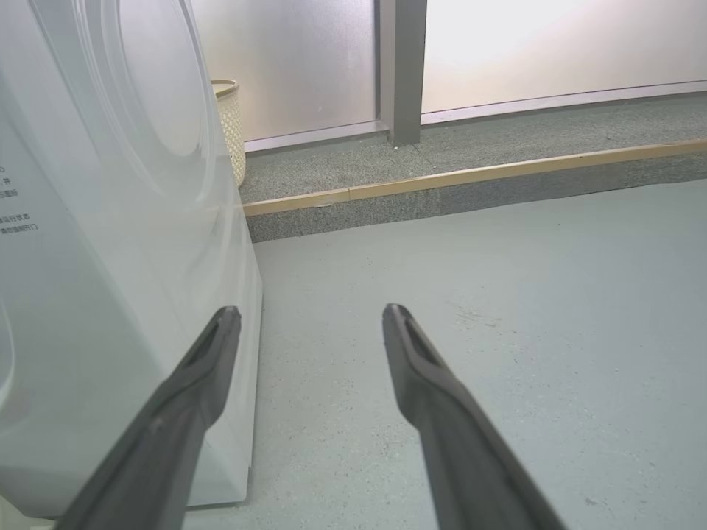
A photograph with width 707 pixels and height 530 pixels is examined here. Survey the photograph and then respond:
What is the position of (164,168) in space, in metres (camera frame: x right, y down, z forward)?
(-0.174, -0.089, 0.316)

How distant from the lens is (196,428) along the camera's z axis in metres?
0.072

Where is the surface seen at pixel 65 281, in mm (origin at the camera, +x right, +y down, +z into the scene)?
(-179, 10, 205)

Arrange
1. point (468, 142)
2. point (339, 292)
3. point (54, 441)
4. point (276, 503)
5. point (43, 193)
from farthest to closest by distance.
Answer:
point (468, 142), point (339, 292), point (276, 503), point (54, 441), point (43, 193)

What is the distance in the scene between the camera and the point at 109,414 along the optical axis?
288 millimetres

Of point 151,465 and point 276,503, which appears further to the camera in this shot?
point 276,503

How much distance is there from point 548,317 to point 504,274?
0.137 m

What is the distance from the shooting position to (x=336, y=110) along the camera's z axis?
114.8 cm

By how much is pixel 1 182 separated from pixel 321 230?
841 mm

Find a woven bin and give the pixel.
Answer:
(231, 126)

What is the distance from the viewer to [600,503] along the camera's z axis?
1.518 feet

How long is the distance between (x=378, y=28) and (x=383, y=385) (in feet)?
3.192

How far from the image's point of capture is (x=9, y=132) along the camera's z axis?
15.3cm

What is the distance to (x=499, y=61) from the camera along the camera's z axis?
3.770 ft

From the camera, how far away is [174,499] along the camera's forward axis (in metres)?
0.060

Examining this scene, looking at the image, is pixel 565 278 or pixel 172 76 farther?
pixel 565 278

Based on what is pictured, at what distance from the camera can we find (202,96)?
1.590 feet

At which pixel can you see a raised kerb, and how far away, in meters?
(504, 184), 1.017 meters

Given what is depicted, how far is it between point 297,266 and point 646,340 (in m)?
0.689
